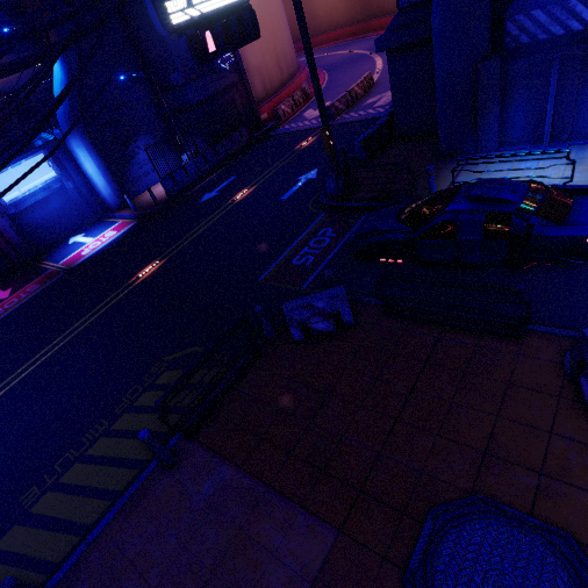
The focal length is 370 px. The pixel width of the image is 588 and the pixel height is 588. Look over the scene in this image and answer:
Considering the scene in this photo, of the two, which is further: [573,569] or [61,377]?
[61,377]

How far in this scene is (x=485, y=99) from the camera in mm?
12607

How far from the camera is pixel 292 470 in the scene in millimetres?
6349

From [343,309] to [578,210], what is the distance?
16.2ft

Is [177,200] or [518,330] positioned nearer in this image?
[518,330]

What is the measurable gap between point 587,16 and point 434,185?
548 centimetres

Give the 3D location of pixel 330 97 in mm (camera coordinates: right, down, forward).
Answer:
(2688, -14975, 29447)

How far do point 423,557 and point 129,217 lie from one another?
2182cm

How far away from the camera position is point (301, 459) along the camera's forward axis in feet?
21.2

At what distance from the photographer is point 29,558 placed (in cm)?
659

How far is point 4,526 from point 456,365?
9.86 m

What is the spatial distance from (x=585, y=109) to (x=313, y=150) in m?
11.9

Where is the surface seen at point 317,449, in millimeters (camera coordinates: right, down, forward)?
(409, 2774, 6526)

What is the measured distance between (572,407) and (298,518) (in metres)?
4.59

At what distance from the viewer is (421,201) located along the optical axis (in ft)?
31.5

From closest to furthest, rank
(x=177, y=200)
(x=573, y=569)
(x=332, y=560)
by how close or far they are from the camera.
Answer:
1. (x=573, y=569)
2. (x=332, y=560)
3. (x=177, y=200)

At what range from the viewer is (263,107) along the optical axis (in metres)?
28.1

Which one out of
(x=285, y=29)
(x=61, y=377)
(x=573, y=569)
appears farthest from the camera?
(x=285, y=29)

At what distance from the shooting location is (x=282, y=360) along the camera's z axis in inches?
335

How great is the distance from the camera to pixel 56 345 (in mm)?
12603

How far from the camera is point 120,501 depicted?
268 inches

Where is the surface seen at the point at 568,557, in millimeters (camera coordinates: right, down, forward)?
(3243, 3128, 4449)

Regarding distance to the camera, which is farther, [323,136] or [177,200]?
[177,200]
